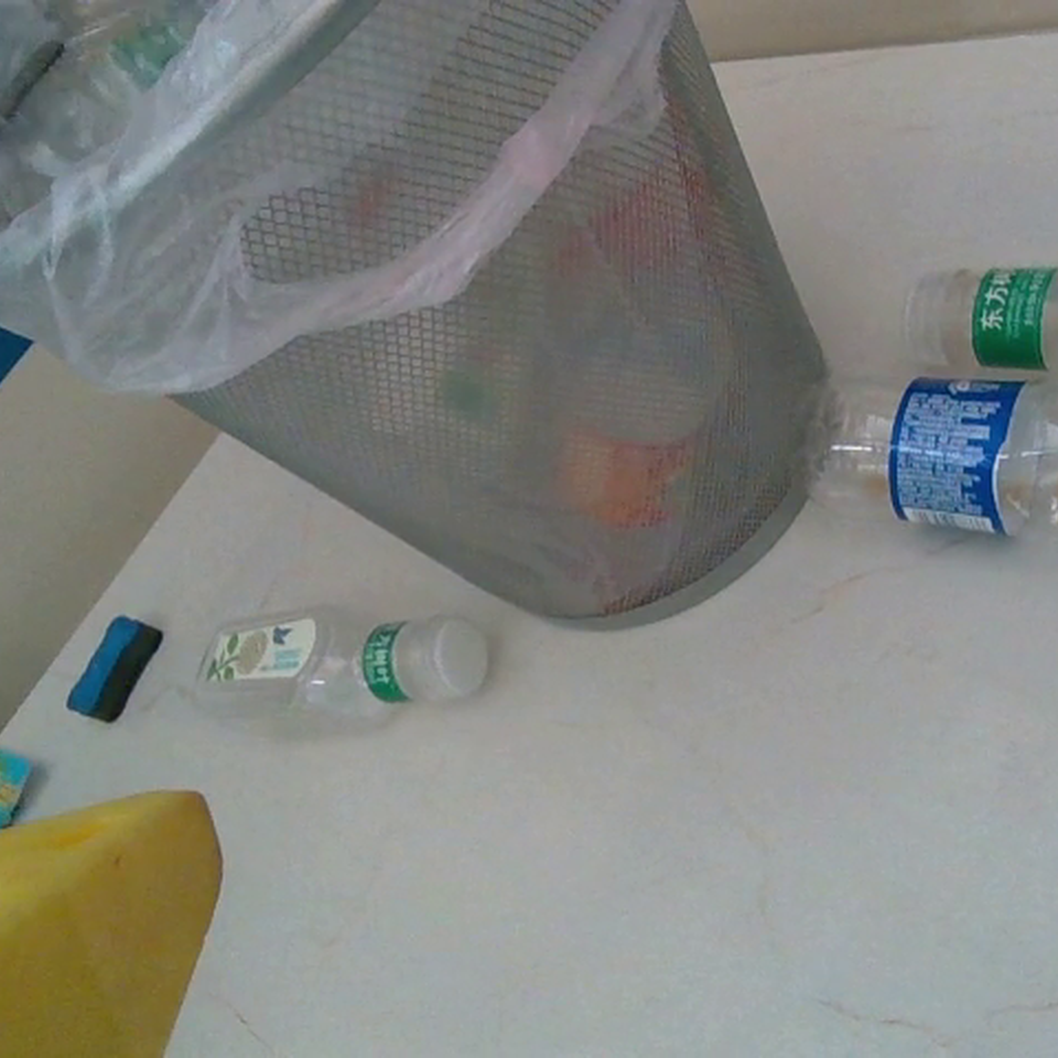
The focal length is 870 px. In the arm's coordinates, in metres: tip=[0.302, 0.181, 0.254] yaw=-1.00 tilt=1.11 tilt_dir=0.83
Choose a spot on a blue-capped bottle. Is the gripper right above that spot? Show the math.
Blue-capped bottle: at (1010, 459)
Going straight down, the gripper lands at: (990, 1009)
Offset right in the picture ≈ 0.048 m
Offset up in the picture ≈ 0.164 m
Picture right, in the arm's axes = (cos(yaw), sin(yaw)) = (cos(-1.00), sin(-1.00)) = (0.540, -0.841)
Picture up, in the arm's axes = (-sin(yaw), cos(yaw)) = (0.841, 0.540)
Move = offset right × picture right + offset up × picture up = 0.048 × (0.540, -0.841) + 0.164 × (0.841, 0.540) = (0.164, 0.048) m
New position = tip + move = (0.302, 0.181) + (0.164, 0.048) = (0.466, 0.229) m
Length of the move = √(0.164² + 0.048²) = 0.171 m
Lined up (within 0.02 m)? 0.171 ≥ 0.02, so no
